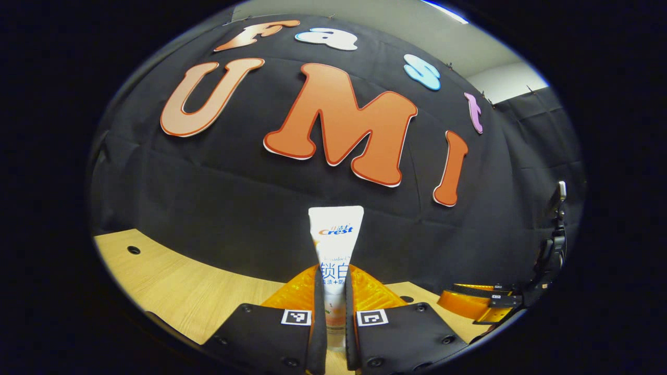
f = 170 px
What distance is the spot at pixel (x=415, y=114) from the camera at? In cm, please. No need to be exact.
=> 44
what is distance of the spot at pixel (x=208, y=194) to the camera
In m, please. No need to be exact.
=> 0.33
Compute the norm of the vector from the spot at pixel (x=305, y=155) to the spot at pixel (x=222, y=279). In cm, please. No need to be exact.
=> 47
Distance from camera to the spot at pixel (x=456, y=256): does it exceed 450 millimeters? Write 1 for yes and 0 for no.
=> 1
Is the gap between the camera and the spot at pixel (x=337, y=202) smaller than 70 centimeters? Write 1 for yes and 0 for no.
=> 1
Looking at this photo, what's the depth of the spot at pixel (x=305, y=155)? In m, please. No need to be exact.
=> 0.39
